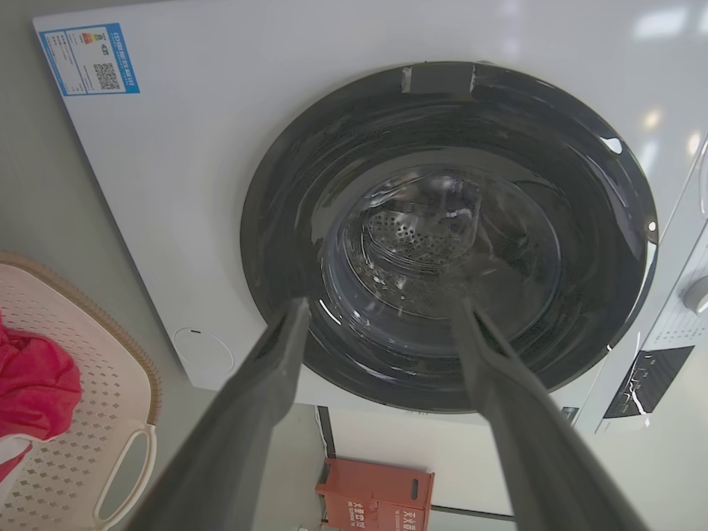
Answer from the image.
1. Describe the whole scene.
A white front-loading washing machine with a dark round door fills most of the view, and it appears turned on its side. A pale basket holding red fabric sits at the left, and a red box with white writing is near the bottom. Two dark, blurry gripper fingers reach in from the bottom edge.
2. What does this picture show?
It shows a gripper in front of a white washing machine, with a laundry basket and a red box nearby.
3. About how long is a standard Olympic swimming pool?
A standard Olympic swimming pool is 50 metres long.
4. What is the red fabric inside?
A pale laundry basket
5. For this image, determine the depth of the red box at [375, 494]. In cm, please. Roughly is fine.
174 cm.
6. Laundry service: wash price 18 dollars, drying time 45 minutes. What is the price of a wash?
18 dollars
